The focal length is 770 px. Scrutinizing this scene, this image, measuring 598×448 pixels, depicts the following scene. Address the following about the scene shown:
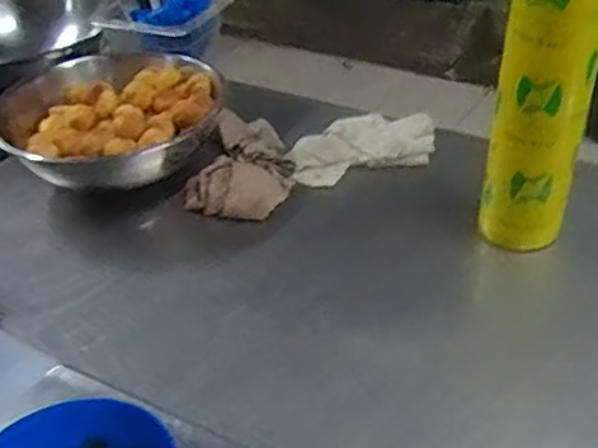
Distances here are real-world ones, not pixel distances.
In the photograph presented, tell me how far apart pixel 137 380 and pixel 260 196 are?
0.973 ft

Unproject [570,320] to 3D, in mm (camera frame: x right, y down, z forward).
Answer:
(273, 97, 766)

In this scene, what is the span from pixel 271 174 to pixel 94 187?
211 millimetres

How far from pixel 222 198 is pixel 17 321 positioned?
0.263 meters

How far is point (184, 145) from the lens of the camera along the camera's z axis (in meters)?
0.901

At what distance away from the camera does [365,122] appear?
1002 millimetres

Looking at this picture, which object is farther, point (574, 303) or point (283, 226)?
point (283, 226)

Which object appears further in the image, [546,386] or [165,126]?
[165,126]

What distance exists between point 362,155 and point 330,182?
0.055 metres

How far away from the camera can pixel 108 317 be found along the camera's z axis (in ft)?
2.575

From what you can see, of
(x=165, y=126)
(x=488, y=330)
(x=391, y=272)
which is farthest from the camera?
(x=165, y=126)

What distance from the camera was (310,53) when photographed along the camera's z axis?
112.60 inches

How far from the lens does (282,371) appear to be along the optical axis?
0.696 metres

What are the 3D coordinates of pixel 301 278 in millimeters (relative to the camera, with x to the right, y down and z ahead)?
(3, 58, 819)

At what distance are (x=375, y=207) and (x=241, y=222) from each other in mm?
181

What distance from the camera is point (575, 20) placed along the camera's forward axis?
2.280 feet

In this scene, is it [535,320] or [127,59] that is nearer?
[535,320]

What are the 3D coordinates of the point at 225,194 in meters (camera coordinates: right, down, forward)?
(-0.087, -0.035, 0.914)

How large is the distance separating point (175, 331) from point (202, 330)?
29 mm

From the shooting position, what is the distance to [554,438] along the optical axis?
65.0cm

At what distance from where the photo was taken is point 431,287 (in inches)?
32.69

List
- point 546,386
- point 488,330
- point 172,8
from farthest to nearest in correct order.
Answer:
point 172,8
point 488,330
point 546,386

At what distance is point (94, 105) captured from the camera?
95.9 centimetres
